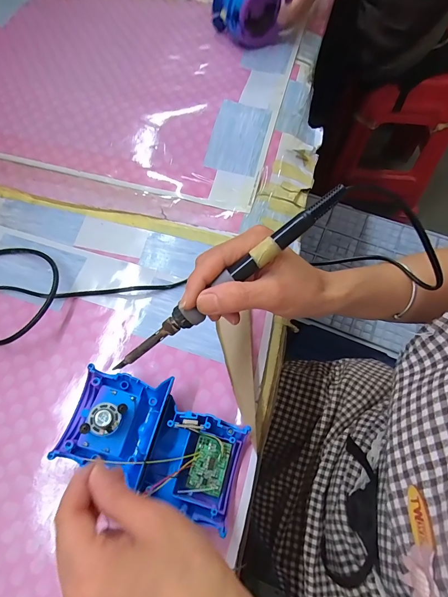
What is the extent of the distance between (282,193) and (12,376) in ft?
1.223

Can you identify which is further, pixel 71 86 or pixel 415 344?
pixel 71 86

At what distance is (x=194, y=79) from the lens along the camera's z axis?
1.562 ft

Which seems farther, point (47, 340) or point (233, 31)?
point (233, 31)

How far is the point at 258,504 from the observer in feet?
1.493

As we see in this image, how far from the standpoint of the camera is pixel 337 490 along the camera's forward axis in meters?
0.389

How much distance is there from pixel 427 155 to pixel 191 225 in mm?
1035

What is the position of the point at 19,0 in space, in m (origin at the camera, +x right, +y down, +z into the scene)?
(-0.337, -0.489, 0.550)

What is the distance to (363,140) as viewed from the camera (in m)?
1.094

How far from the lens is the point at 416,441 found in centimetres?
22.6

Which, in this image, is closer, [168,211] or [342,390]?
[168,211]

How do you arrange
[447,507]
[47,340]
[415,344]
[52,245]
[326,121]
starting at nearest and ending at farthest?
[447,507] → [415,344] → [47,340] → [52,245] → [326,121]

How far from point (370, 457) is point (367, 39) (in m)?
0.865

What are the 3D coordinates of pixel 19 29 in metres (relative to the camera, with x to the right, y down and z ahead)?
(-0.323, -0.423, 0.526)

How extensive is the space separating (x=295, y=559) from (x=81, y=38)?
813 mm

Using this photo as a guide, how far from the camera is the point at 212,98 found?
1.495ft

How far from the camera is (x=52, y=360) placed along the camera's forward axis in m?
0.334

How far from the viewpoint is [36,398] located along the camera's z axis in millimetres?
317

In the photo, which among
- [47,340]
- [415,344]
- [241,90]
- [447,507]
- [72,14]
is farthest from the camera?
[72,14]

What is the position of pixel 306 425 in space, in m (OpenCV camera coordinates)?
(0.118, 0.182, 0.462)

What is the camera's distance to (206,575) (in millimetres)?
166

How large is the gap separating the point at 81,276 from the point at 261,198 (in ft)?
0.777

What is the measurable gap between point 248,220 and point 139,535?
331 mm
